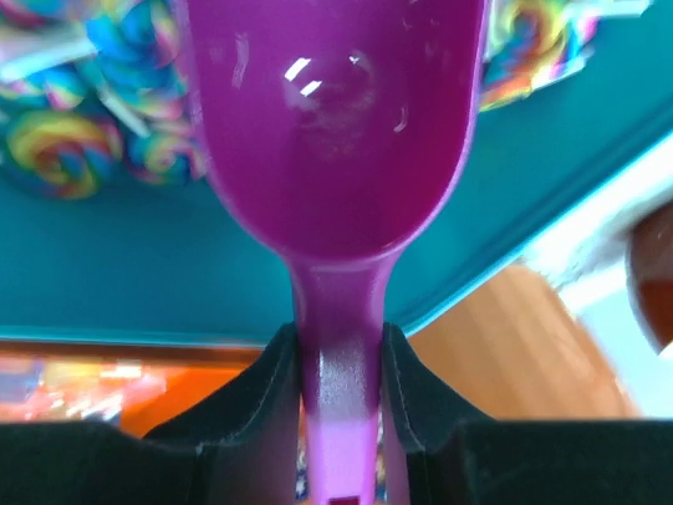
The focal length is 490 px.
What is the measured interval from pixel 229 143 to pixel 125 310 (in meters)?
0.061

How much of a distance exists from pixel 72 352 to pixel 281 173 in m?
0.073

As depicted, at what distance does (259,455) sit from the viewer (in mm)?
76

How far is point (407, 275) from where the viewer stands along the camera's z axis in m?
0.166

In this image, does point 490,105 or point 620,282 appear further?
point 620,282

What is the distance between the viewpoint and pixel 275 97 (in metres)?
0.105

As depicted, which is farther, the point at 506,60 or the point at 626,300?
the point at 626,300

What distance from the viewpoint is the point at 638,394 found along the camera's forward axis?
0.412 meters

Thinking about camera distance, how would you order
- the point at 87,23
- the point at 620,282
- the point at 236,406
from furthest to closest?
the point at 620,282, the point at 87,23, the point at 236,406

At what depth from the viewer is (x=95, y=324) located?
0.420 ft

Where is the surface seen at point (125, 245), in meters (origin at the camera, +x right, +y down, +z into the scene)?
(-0.061, -0.002, 0.145)

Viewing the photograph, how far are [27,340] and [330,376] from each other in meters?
0.073

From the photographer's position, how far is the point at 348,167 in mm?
112

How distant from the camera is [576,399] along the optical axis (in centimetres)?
19.6

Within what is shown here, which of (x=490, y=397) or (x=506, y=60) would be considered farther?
(x=490, y=397)

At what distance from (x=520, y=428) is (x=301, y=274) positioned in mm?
85

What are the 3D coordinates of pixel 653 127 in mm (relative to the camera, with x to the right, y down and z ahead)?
(81, -32, 121)

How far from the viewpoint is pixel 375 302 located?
120 mm

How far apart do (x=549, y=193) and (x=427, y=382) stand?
0.074 metres

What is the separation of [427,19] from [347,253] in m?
0.051

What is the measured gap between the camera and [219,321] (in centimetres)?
14.7

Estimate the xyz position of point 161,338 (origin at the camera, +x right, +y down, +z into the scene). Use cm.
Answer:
(-4.8, 2.4, 13.5)

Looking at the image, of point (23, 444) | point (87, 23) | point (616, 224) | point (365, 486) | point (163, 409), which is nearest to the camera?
point (23, 444)
